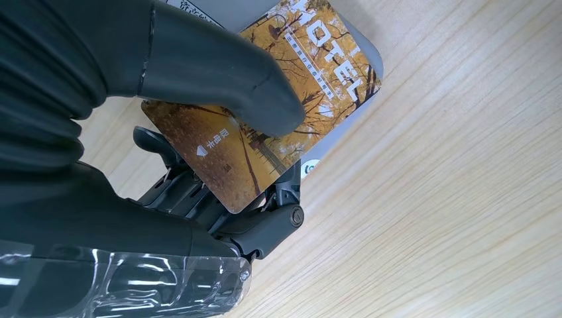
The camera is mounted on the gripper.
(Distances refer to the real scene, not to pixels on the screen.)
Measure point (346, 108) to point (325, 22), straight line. The distance separating point (346, 108) and point (325, 22) is roughly 3.9 cm.
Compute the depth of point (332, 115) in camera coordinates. The distance from the camera to point (332, 115) is 12.7 cm.
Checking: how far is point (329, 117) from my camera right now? Along the camera's viewing axis, point (329, 117) is 12.7 cm out.
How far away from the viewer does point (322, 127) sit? The depth at point (322, 127) is 12.7 cm.
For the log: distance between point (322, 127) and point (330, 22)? The distance separating point (322, 127) and point (330, 22) is roughly 4.7 cm.
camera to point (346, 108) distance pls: The depth of point (346, 108) is 12.6 cm.
